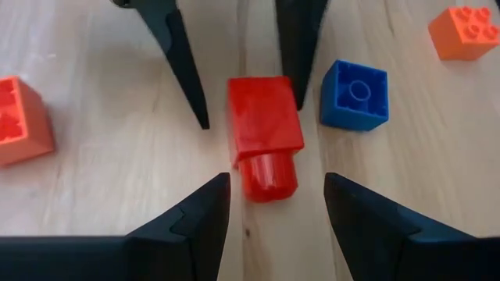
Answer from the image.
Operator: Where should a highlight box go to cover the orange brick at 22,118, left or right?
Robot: Left.
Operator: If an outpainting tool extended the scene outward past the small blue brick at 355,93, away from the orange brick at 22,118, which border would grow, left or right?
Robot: Right.
